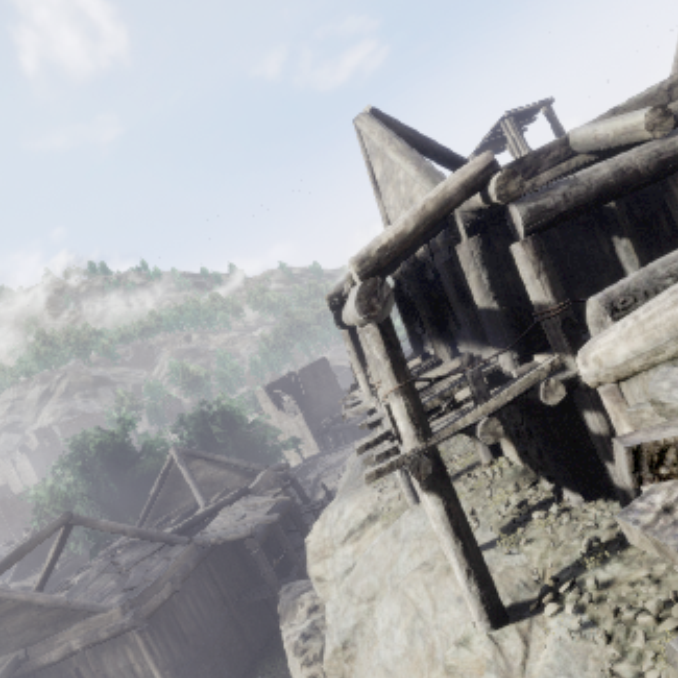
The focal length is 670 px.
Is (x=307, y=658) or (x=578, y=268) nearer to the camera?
(x=578, y=268)

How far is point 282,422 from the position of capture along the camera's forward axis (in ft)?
226

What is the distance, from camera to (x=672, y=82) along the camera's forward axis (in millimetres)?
11144

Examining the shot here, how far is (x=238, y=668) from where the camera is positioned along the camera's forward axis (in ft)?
81.9

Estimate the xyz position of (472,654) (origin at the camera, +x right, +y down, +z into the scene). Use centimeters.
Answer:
(174, 410, 875)

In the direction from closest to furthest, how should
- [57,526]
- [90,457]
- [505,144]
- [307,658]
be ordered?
[307,658]
[57,526]
[505,144]
[90,457]

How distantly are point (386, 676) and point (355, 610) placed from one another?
3.80 m

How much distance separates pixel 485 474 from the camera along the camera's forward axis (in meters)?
14.8

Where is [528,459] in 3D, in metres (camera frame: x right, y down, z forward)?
(3.76, 2.39, 13.20)

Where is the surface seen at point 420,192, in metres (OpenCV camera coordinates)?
(1.61, -2.87, 13.07)

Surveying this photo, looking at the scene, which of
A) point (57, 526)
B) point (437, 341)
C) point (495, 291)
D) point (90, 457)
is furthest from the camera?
point (90, 457)

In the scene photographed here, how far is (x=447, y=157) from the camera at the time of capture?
16.9 m

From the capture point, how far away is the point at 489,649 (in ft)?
27.8

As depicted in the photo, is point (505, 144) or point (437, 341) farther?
point (505, 144)

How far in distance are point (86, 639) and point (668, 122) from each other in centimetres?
2207

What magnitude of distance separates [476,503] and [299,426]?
5419cm

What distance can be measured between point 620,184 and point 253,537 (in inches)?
820

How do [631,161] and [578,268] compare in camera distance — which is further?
[578,268]

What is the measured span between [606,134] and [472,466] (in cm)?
859

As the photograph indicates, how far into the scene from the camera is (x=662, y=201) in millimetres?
11065

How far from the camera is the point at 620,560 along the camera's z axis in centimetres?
871

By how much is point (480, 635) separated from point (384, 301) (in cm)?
462

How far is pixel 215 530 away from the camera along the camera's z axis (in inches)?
1056
